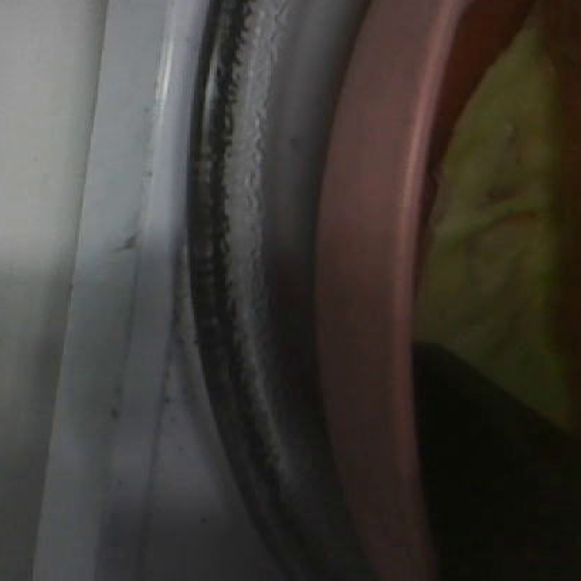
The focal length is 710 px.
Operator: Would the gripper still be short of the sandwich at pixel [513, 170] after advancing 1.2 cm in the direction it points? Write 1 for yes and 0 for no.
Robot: 1
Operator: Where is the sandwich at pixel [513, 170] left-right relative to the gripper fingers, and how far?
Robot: 61 mm to the right
